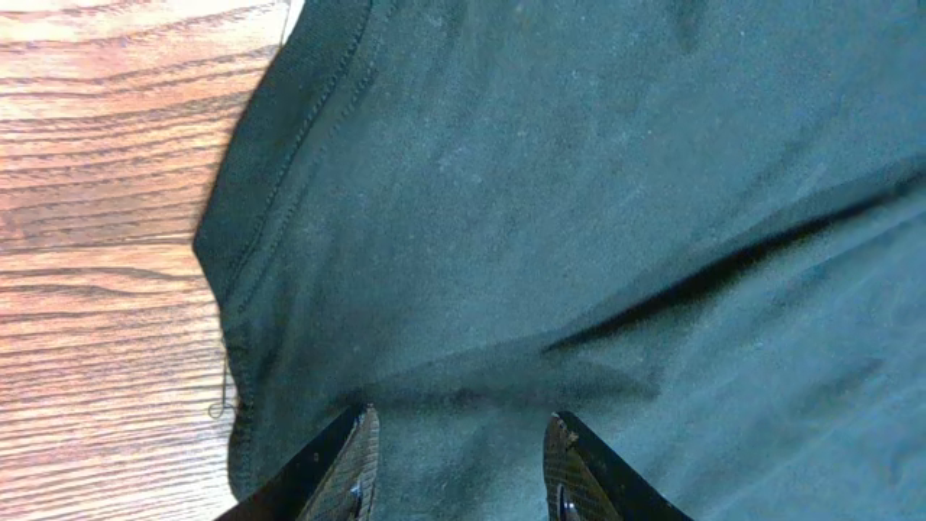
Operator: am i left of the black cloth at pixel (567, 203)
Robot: yes
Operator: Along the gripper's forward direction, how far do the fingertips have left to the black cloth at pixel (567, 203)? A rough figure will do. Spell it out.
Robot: four inches
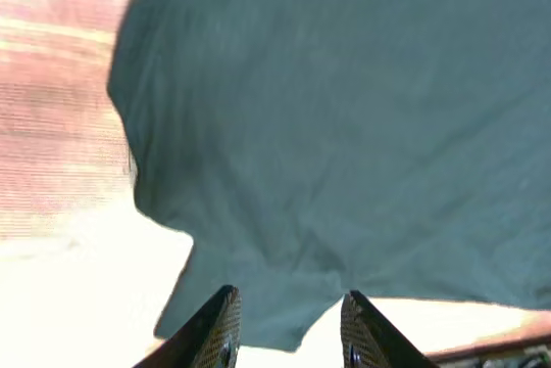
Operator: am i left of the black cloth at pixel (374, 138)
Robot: yes
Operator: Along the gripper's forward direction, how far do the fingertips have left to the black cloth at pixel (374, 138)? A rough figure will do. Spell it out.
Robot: nine inches
